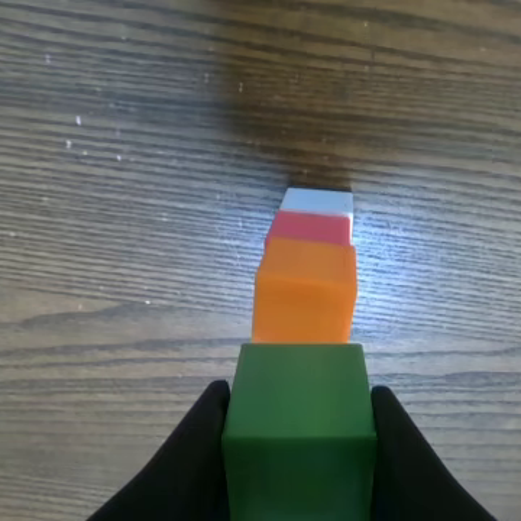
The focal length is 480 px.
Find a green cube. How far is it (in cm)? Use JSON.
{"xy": [298, 431], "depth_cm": 8.1}
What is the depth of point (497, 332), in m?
0.207
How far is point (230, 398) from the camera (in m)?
0.088
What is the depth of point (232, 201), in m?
0.192
